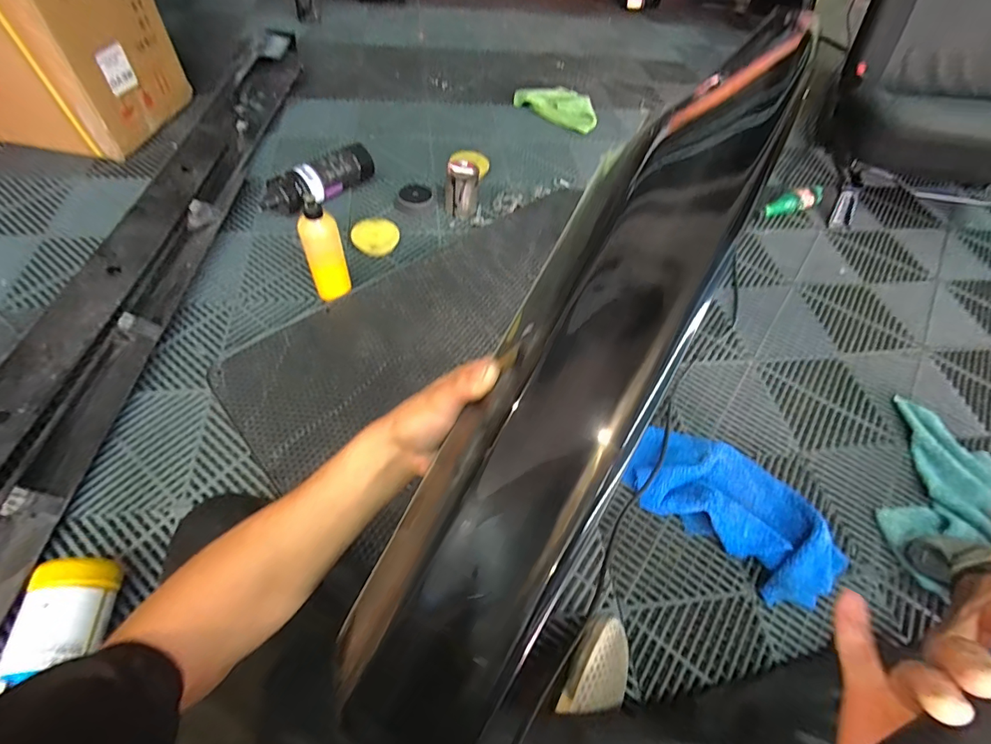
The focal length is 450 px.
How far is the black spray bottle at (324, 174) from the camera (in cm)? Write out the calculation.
Opposite edges: (260, 205), (372, 158)
Real size: about 27.5 cm
Size in the image = sqrt((372 - 260)^2 + (205 - 158)^2) = 121 px
Depth = focal length * real size / size in the image = 450 * 27.5 / 121 = 102.3 cm
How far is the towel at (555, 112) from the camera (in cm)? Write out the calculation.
Opposite edges: (515, 91), (597, 122)
Real size: about 26.2 cm
Size in the image = sqrt((597 - 515)^2 + (122 - 91)^2) = 88 px
Depth = focal length * real size / size in the image = 450 * 26.2 / 88 = 134.0 cm
